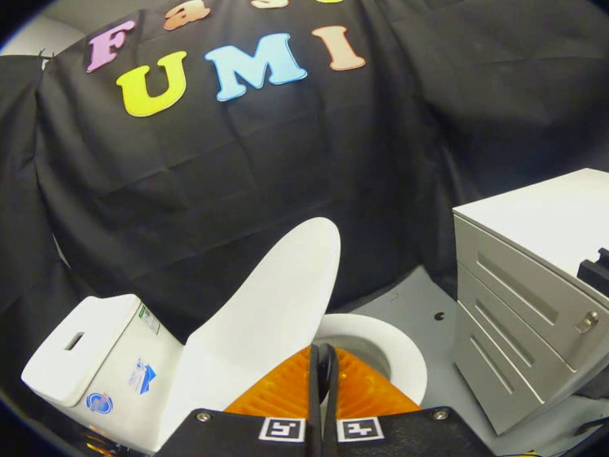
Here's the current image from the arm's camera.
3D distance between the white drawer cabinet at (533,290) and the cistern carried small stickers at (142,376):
63.2 cm
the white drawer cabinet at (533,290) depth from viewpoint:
24.6 cm
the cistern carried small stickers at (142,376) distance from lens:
33.7 cm
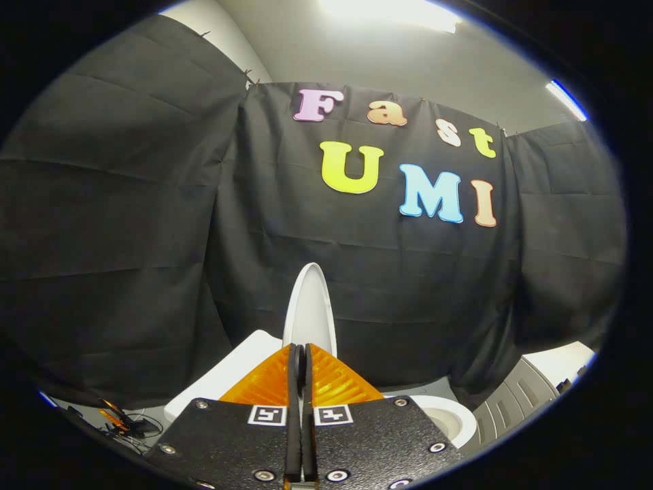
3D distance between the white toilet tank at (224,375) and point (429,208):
113.6 cm
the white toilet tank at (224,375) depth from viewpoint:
27.2 cm
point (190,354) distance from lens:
69.9 cm
